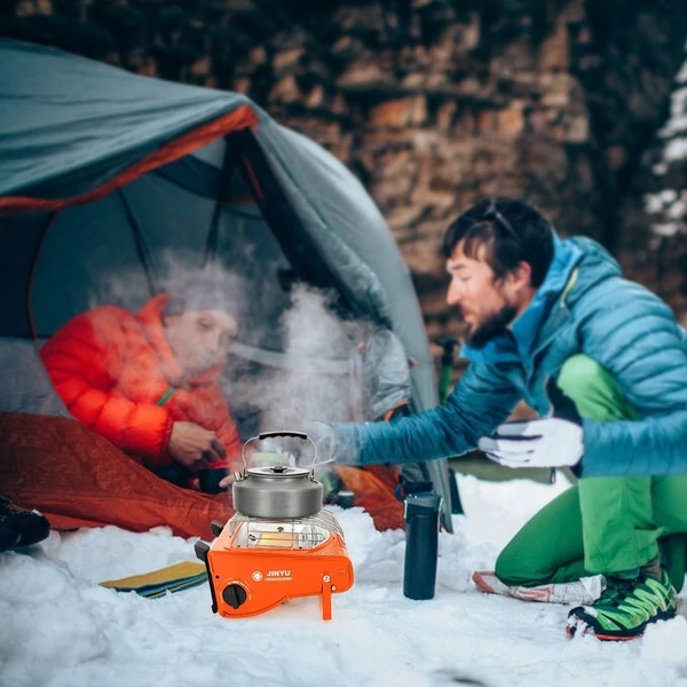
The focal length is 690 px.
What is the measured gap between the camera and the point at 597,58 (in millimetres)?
6949

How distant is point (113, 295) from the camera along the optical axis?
3.28m

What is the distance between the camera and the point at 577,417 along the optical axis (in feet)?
4.53

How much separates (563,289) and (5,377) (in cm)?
162

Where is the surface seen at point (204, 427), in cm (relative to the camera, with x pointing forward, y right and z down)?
(253, -51, 31)

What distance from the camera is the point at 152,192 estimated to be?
10.8ft

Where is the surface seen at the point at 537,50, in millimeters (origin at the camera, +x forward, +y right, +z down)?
(6836, 1911, -2880)

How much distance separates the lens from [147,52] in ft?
21.1

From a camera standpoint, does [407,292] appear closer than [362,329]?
No

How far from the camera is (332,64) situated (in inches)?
267

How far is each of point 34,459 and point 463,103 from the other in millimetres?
5776

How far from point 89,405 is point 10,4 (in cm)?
540

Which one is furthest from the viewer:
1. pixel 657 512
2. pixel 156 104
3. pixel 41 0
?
pixel 41 0

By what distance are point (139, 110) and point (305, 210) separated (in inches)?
24.8

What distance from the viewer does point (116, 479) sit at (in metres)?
2.06

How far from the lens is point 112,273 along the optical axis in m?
3.27

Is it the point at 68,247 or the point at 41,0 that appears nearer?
the point at 68,247

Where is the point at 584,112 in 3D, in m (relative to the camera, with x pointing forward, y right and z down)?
(6.82, 2.37, -2.27)

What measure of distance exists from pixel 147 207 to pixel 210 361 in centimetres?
101

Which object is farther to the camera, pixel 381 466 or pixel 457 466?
pixel 457 466

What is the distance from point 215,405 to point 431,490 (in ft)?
3.09

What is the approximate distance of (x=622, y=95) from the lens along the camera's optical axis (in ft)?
23.3

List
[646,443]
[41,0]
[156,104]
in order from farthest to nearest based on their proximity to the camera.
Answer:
[41,0], [156,104], [646,443]
